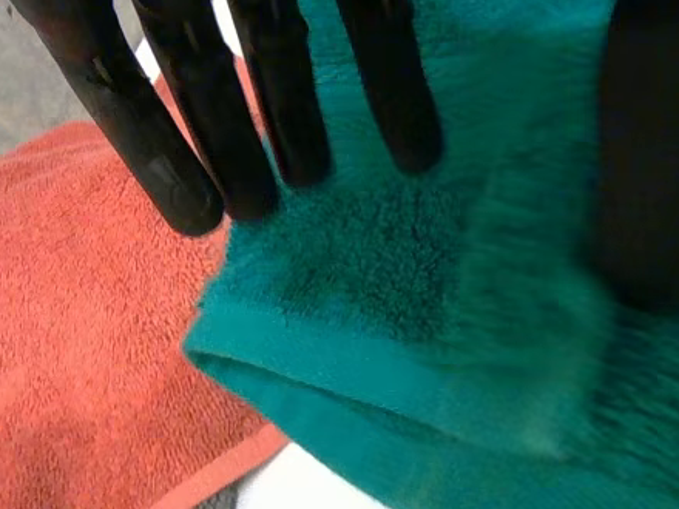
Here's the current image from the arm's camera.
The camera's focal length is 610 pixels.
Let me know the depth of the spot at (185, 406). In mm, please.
About 218 millimetres

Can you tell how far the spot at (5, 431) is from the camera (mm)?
About 244 millimetres

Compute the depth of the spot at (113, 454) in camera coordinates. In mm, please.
About 222 millimetres

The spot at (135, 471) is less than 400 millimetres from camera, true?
Yes

